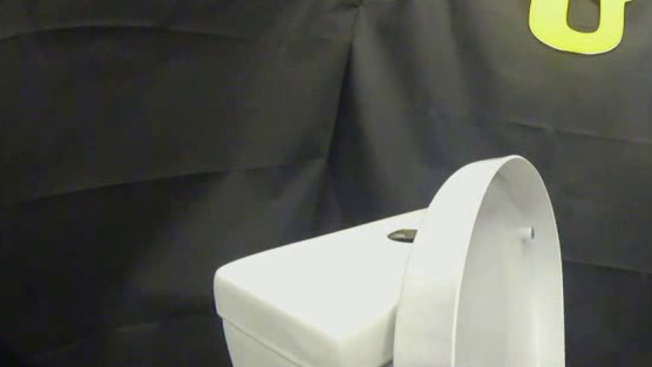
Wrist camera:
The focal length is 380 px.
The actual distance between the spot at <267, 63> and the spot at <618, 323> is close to 1.35 m.
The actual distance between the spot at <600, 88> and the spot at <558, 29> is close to 0.25 m.
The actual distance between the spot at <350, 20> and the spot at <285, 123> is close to 0.44 m.
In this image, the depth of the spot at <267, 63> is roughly 1.00 m.
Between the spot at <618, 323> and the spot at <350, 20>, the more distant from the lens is the spot at <350, 20>.
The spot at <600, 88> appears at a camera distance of 0.83 m.
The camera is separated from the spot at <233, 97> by 0.96 m.
